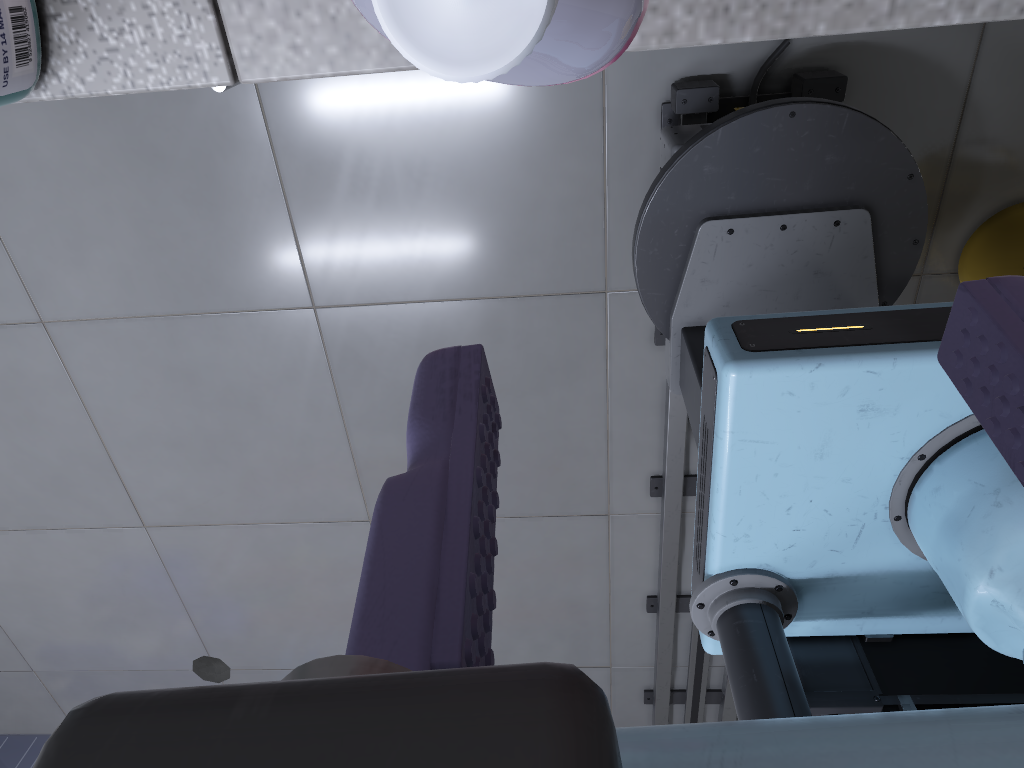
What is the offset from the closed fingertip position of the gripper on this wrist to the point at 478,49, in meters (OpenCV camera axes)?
(-0.003, -0.058, 0.003)

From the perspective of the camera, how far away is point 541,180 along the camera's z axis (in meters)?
1.278

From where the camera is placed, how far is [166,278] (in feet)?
4.676

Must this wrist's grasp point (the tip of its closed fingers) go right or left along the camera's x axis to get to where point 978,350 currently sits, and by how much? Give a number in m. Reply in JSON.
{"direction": "right", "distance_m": 0.070}

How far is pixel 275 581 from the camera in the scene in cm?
190.8

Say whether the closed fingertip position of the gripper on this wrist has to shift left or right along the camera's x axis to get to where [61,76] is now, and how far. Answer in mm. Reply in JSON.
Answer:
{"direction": "left", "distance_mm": 250}

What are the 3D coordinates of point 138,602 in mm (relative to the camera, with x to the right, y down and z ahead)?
(-1067, 624, 1986)

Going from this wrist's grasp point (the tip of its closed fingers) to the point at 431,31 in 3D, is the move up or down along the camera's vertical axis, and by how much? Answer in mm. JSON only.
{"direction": "up", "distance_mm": 60}

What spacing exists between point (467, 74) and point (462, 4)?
0.011 m

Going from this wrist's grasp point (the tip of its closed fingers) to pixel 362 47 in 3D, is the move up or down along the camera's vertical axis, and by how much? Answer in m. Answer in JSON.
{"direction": "up", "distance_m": 0.180}

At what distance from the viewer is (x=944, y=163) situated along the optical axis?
1.226 meters

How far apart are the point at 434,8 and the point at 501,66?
0.015 meters

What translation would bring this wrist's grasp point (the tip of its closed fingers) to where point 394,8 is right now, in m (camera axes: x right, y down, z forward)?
(-0.017, -0.063, 0.000)

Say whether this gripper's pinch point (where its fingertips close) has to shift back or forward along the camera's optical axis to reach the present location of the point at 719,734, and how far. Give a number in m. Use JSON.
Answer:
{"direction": "back", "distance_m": 0.066}

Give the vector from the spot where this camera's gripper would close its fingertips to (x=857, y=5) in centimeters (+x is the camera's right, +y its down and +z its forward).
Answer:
(17.8, -19.1, 23.3)

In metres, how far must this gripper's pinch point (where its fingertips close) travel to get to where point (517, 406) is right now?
1.435

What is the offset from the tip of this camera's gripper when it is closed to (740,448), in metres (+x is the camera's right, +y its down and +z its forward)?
(0.171, 0.049, 0.393)

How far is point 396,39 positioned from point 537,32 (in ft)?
0.081

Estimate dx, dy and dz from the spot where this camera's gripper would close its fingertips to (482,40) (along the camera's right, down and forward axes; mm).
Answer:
(-2, -59, 2)

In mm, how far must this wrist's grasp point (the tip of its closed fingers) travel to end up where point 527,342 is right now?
1348
